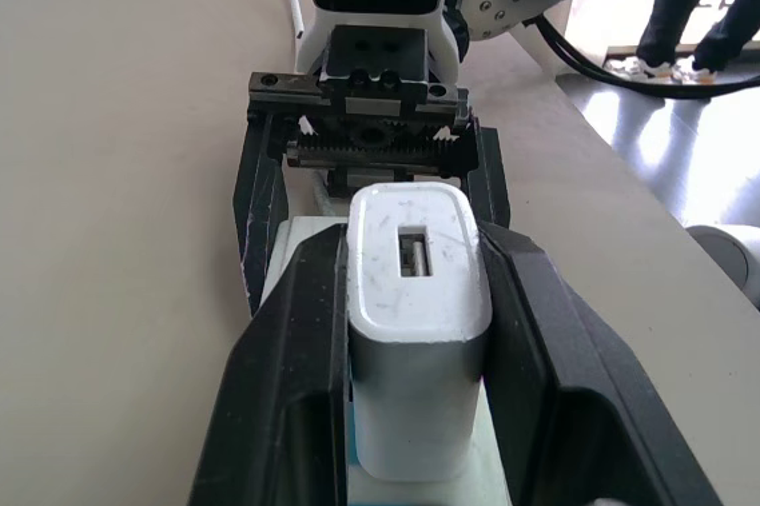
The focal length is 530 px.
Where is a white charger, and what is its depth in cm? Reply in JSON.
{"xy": [414, 334], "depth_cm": 7.6}
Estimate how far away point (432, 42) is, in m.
0.177
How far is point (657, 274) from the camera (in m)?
0.192
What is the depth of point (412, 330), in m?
0.076
